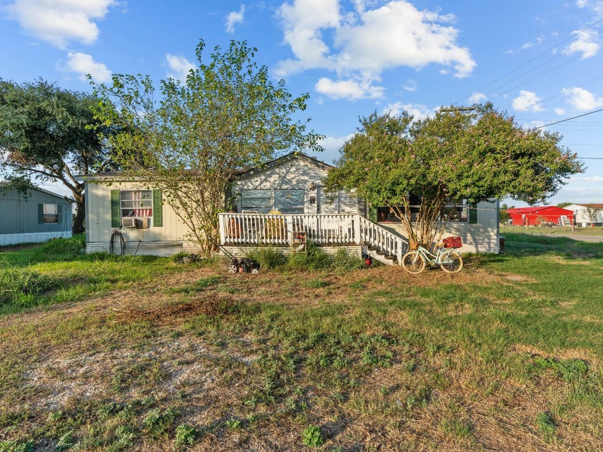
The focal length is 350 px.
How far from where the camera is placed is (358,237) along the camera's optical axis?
31.2 feet

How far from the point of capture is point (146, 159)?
8920mm

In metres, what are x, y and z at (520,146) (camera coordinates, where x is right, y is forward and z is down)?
(4.64, 7.48, -1.68)

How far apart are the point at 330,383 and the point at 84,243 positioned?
463 inches

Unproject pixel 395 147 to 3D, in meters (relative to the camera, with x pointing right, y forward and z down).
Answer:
(2.23, 8.25, -1.85)

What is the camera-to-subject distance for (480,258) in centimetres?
1061

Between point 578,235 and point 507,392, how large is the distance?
25302 millimetres

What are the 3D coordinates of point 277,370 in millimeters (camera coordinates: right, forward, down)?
(-225, 3181, 1336)

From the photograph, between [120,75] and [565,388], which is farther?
[120,75]

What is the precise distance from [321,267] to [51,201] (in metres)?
17.0

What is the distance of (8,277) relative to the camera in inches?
242

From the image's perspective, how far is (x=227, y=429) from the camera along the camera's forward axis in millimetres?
2362

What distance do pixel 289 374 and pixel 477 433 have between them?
4.93ft

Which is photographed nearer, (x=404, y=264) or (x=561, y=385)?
(x=561, y=385)

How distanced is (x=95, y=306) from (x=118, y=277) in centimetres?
214

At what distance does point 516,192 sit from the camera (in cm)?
741

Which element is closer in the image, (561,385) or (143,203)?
(561,385)

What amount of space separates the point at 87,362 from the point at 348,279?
529 cm

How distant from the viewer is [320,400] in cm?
272

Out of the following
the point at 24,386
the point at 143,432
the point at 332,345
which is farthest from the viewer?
the point at 332,345

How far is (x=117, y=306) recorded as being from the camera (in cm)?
527

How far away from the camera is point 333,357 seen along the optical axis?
3518mm

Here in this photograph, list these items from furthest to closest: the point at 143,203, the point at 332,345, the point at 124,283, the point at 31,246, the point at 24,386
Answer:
the point at 31,246
the point at 143,203
the point at 124,283
the point at 332,345
the point at 24,386
